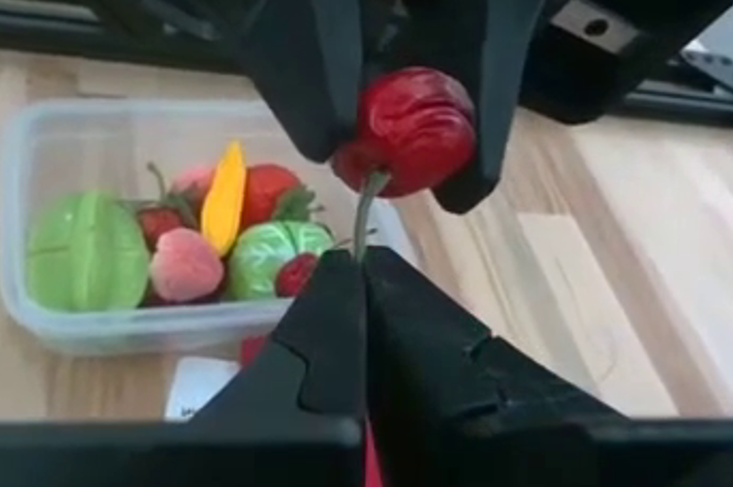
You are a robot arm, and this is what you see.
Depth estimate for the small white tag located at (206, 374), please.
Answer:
roughly 29.9 centimeters
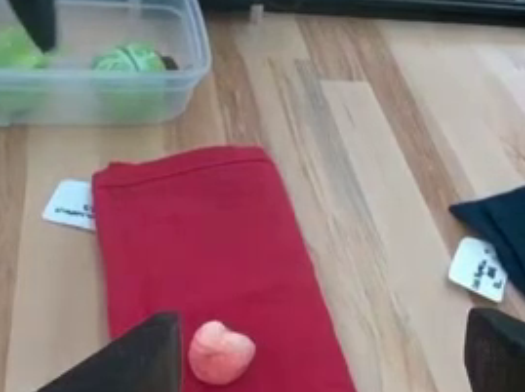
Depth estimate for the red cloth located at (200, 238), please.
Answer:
roughly 37.0 centimeters
